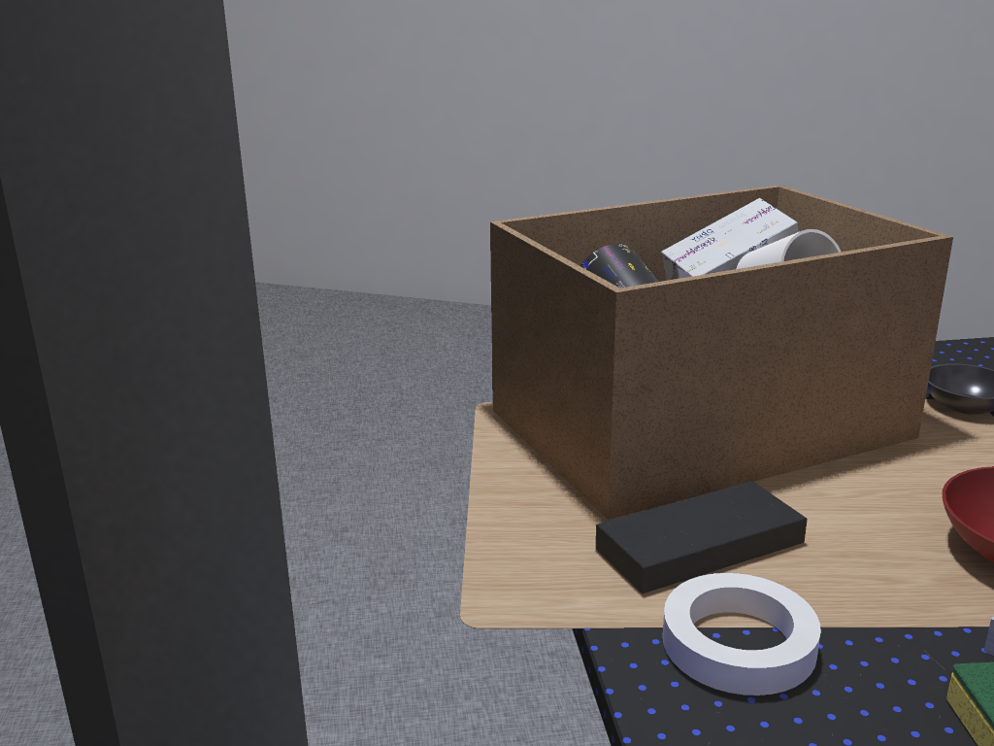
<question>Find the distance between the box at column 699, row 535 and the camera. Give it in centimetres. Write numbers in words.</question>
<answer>Eighty-four centimetres.</answer>
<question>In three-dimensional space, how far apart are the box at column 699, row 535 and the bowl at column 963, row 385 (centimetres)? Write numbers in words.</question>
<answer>Fifty centimetres.</answer>
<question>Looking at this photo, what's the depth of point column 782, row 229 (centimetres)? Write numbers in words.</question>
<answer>One hundred five centimetres.</answer>
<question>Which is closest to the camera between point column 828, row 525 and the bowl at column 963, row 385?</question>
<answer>Point column 828, row 525.</answer>
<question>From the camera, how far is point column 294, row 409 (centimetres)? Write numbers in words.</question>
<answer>Three hundred twenty-seven centimetres.</answer>
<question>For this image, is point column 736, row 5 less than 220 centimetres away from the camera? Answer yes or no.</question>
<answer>No.</answer>
